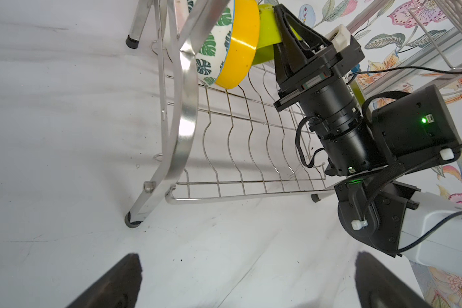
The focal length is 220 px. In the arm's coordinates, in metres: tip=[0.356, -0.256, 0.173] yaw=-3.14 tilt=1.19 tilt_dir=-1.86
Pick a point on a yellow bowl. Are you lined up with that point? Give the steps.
Yellow bowl: at (239, 46)
Spot straight below the gripper: (138, 294)
Offset right in the picture ≈ 0.013 m
Offset up in the picture ≈ 0.202 m
Picture right, in the arm's axes = (cos(yaw), sin(yaw)) = (cos(-3.14), sin(-3.14)) = (-1.000, -0.002)
Picture up, in the arm's axes = (-sin(yaw), cos(yaw)) = (0.002, -1.000)
Move = offset right · picture right + offset up · picture up = 0.013 · (-1.000, -0.002) + 0.202 · (0.002, -1.000) = (-0.013, -0.202) m
New position = tip + move = (0.356, -0.256) + (-0.013, -0.202) = (0.343, -0.458) m
Distance to move = √((-0.013)² + (-0.202)²) = 0.202 m
Lined up (within 0.02 m)? 0.202 ≥ 0.02, so no
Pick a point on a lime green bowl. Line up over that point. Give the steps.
Lime green bowl: at (266, 32)
Spot straight below the gripper: (138, 294)
Offset right in the picture ≈ 0.038 m
Offset up in the picture ≈ 0.232 m
Picture right, in the arm's axes = (cos(yaw), sin(yaw)) = (cos(-3.14), sin(-3.14)) = (-1.000, -0.002)
Picture up, in the arm's axes = (-sin(yaw), cos(yaw)) = (0.002, -1.000)
Move = offset right · picture right + offset up · picture up = 0.038 · (-1.000, -0.002) + 0.232 · (0.002, -1.000) = (-0.038, -0.232) m
New position = tip + move = (0.356, -0.256) + (-0.038, -0.232) = (0.318, -0.488) m
Distance to move = √((-0.038)² + (-0.232)²) = 0.235 m
Already lined up (within 0.02 m)? 0.235 ≥ 0.02, so no
